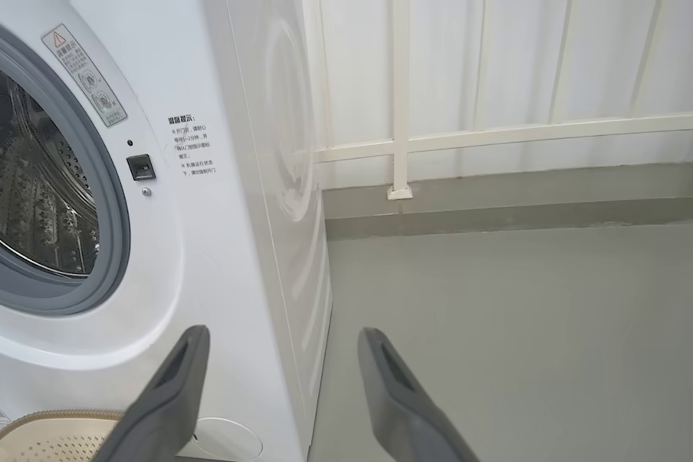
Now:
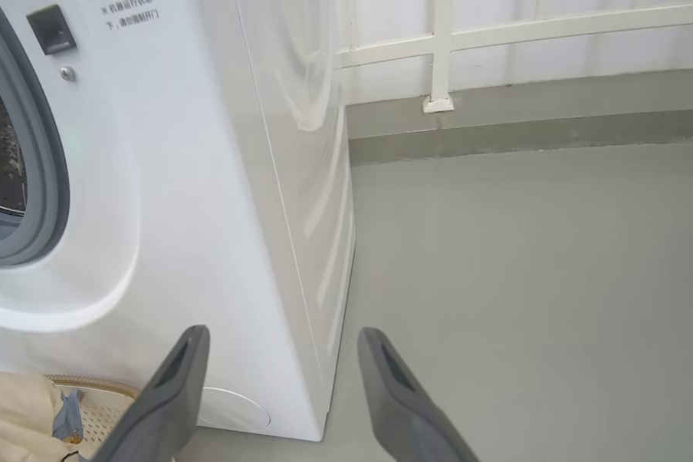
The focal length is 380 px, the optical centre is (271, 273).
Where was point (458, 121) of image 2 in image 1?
[417, 207]
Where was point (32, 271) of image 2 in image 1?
[81, 319]
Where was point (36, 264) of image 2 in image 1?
[86, 314]
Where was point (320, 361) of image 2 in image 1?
[303, 398]
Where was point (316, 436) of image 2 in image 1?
out of view
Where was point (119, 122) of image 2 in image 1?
[179, 222]
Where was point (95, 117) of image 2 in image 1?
[159, 216]
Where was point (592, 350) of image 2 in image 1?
[522, 393]
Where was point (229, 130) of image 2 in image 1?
[249, 230]
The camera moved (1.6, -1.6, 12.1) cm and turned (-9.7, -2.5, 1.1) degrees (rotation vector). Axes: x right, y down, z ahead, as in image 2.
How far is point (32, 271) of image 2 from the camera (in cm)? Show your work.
Same point in image 1: (81, 319)
Lens distortion: small
Corrected for the turn = (81, 319) rotated by (9.7, 2.5, -1.1) degrees = (103, 258)
Shift in x = 103 - 32 = 71 px
Pixels from centre = 103 - 271 = -168 px
Depth = (focal length * move right - pixels from centre * move ahead) / shift = (380 * 1.6 - (-168) * 12.1) / 71 = (608 - (-2032.8)) / 71 = 2640.8 / 71 = 37.2 cm
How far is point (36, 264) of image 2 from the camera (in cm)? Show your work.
Same point in image 1: (86, 314)
Lens distortion: small
Corrected for the turn = (86, 314) rotated by (9.7, 2.5, -1.1) degrees = (107, 253)
Shift in x = 107 - 36 = 71 px
Pixels from centre = 107 - 271 = -164 px
Depth = (focal length * move right - pixels from centre * move ahead) / shift = (380 * 1.6 - (-164) * 12.1) / 71 = (608 - (-1984.4)) / 71 = 2592.4 / 71 = 36.5 cm
